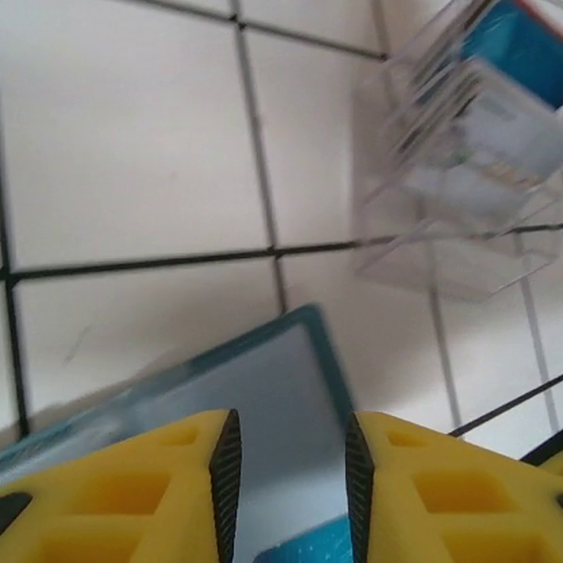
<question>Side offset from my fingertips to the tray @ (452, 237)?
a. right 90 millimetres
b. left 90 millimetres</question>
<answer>a</answer>
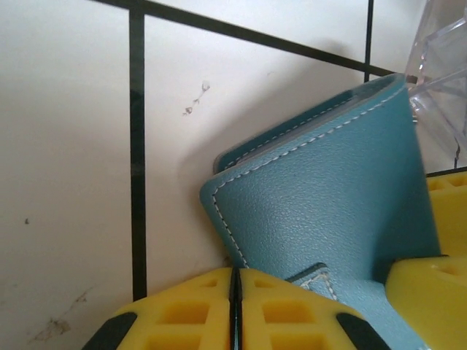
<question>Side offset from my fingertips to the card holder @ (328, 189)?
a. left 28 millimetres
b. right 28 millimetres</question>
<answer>b</answer>
